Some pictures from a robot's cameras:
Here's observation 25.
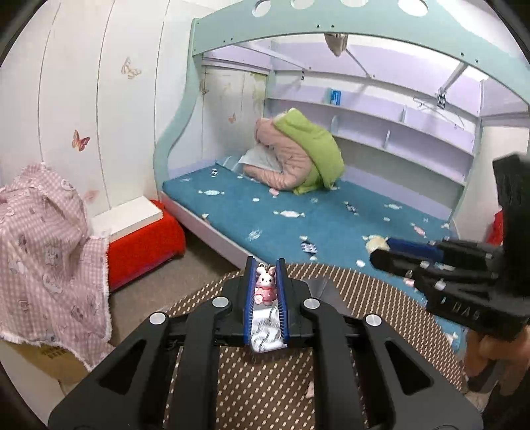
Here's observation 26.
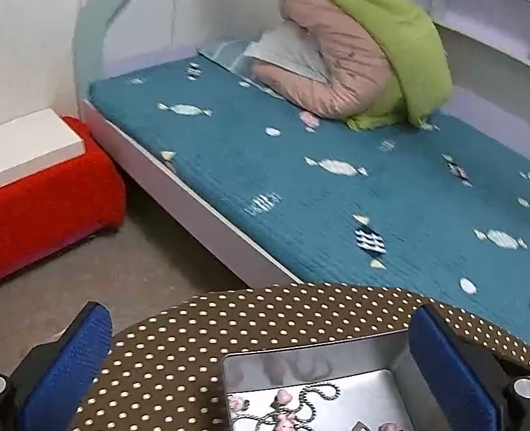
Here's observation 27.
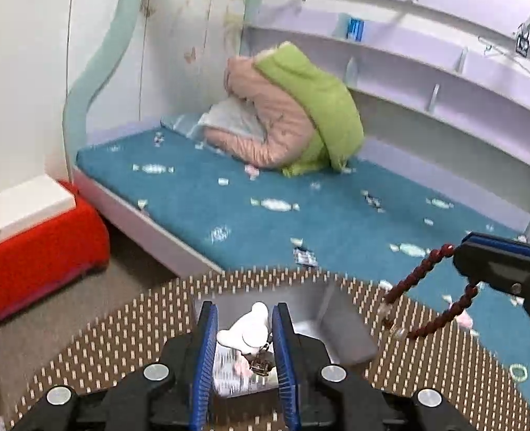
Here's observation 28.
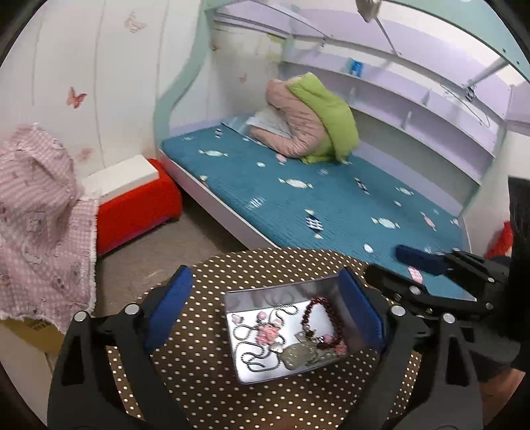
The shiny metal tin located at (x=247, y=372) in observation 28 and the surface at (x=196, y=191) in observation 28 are 0.9 m apart.
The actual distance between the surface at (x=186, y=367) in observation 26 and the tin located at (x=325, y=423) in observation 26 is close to 0.1 m.
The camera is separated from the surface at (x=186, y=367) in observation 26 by 0.3 m.
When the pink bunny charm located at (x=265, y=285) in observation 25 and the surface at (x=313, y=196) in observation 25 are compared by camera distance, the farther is the surface at (x=313, y=196) in observation 25.
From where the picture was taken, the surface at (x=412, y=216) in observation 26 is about 0.9 m away.
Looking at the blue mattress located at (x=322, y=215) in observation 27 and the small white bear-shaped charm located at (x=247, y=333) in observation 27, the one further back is the blue mattress.
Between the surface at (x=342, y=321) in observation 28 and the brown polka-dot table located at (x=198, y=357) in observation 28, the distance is 0.2 m.
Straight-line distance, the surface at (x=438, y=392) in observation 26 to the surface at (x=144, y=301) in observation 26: 1.1 m.
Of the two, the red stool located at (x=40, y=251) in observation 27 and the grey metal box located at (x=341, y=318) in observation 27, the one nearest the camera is the grey metal box.
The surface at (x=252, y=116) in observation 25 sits 1.8 m from the camera.
